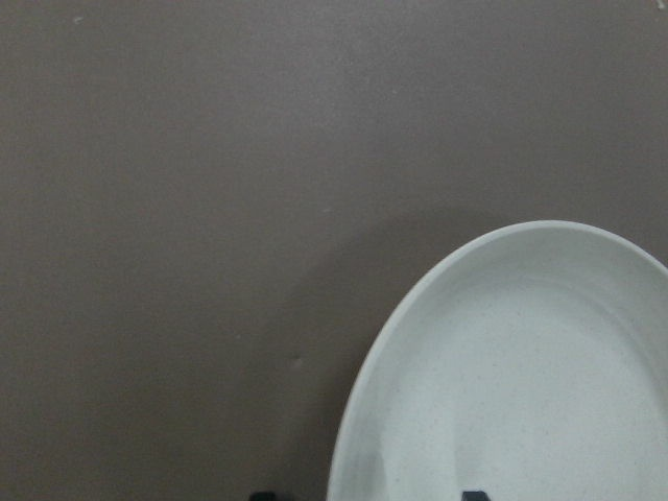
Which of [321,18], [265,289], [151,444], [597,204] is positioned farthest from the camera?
[597,204]

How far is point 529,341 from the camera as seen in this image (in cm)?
19.1

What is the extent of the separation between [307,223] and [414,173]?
0.051 m

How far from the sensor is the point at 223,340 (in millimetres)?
155

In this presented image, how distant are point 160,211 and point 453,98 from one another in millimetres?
129

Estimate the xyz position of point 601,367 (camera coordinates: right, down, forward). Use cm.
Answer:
(11.1, 4.8, 20.2)

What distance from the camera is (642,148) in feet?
0.809

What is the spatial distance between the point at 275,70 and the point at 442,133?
7.2 cm

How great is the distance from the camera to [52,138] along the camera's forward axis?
5.79 inches

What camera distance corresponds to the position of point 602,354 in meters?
0.203

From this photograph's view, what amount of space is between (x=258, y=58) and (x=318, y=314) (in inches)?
3.74

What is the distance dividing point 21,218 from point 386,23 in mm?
153

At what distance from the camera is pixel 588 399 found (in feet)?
0.645

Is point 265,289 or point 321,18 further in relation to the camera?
point 321,18

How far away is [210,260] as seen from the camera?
0.158 m

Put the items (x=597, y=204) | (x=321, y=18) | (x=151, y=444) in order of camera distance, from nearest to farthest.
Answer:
(x=151, y=444) → (x=321, y=18) → (x=597, y=204)

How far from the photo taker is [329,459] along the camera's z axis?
0.161 m

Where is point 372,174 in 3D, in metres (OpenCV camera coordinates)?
(0.014, -0.030, 0.186)

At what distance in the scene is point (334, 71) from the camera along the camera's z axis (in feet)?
0.615

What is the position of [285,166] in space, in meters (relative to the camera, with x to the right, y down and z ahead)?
(-0.017, -0.031, 0.173)

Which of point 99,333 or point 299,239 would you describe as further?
point 299,239

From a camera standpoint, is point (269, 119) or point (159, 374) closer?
point (159, 374)

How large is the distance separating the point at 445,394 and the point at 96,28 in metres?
0.171
